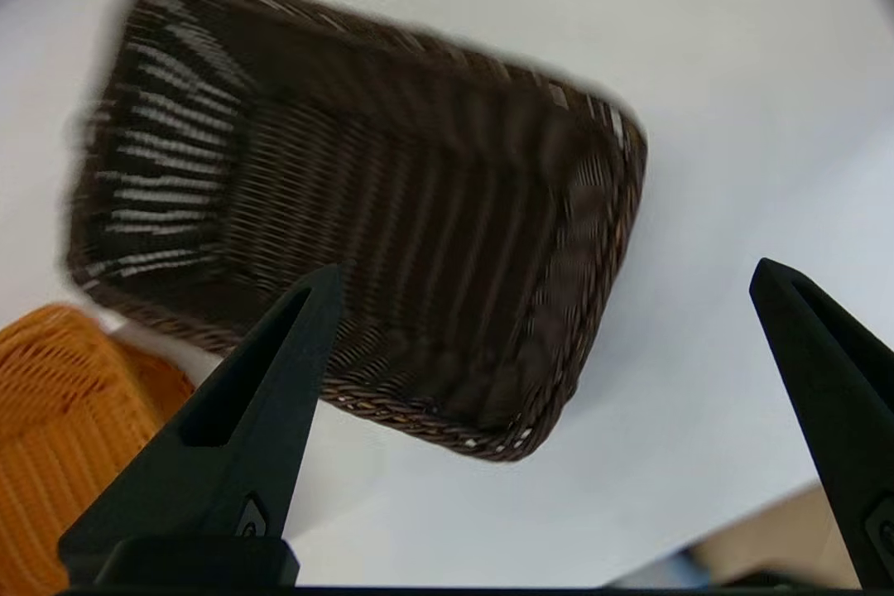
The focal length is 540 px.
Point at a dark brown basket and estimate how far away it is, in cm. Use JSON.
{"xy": [363, 240], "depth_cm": 40.1}
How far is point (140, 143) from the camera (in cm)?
34.9
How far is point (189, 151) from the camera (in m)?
0.382
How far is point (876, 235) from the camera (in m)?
0.378
